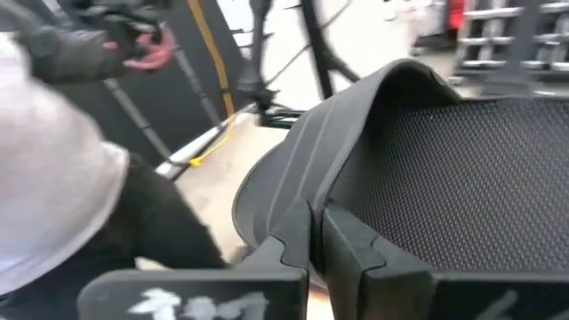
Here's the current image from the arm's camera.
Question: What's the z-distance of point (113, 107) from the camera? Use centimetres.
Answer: About 234.3 centimetres.

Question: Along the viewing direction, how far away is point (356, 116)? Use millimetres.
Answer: Maybe 115 millimetres.

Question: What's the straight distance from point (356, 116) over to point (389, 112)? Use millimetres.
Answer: That's roughly 64 millimetres.

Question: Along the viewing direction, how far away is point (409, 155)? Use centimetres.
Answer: Estimated at 16.0 centimetres.

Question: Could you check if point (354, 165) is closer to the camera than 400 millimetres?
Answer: yep

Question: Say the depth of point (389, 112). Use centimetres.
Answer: 16.9 centimetres, roughly.

